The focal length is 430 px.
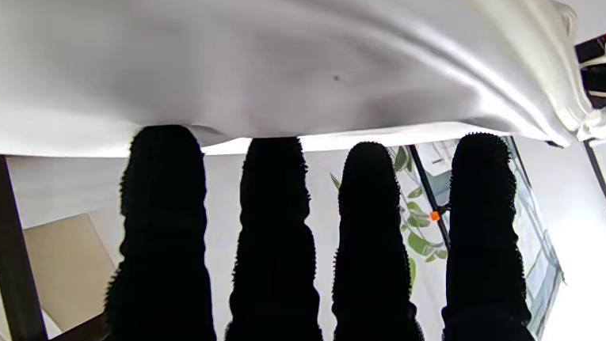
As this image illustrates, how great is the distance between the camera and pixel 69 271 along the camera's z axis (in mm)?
454

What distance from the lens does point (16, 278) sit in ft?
0.795

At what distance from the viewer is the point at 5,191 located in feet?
0.819

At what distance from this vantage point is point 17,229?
250 millimetres

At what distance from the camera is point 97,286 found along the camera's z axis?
472mm

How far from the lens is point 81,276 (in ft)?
1.520

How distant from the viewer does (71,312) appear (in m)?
0.444

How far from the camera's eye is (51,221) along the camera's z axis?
455 mm

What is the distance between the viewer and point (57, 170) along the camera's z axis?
47.4 centimetres
